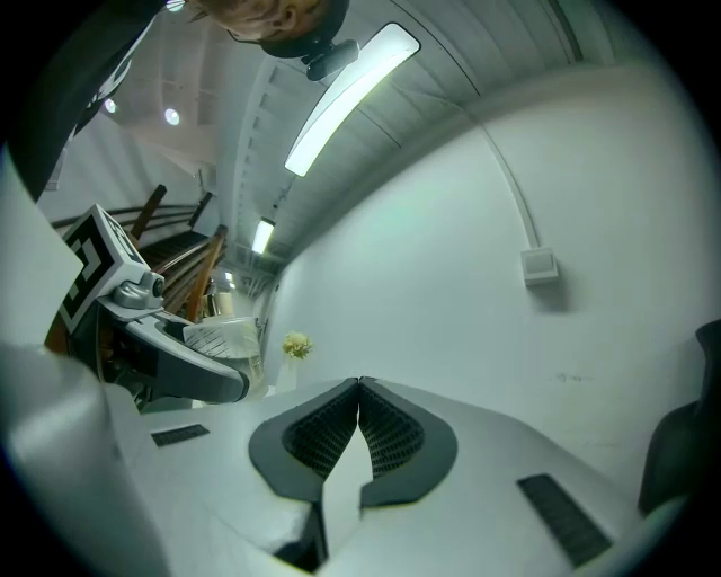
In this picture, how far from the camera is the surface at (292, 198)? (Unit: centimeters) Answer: I'd estimate 187.1 centimeters.
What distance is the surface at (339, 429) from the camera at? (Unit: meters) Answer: Approximately 0.083 meters.
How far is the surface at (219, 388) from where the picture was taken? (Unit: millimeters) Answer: I'd say 90 millimeters.
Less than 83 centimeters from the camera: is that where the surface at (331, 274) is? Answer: no
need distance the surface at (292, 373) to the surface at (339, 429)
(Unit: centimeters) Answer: Just about 72.5 centimeters.
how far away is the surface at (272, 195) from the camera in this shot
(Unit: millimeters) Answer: Approximately 1840 millimeters.
